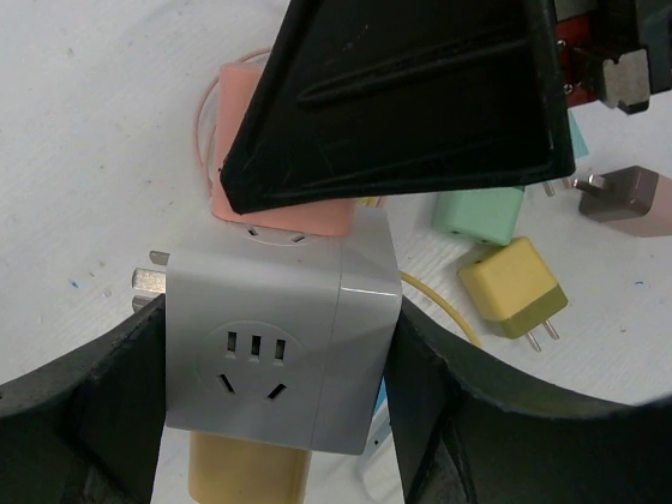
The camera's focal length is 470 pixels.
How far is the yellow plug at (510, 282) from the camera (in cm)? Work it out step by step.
Physical size ≈ 4.6 cm
Opposite edges: (491, 251), (536, 326)
Size in the image = √((536 - 491)² + (326 - 251)²) = 87 px
Distance from the camera = focal length × physical size / size in the image = 470 × 4.6 / 87 = 24.9 cm
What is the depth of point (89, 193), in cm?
26.2
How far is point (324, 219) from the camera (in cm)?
12.8
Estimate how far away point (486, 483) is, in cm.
6.4
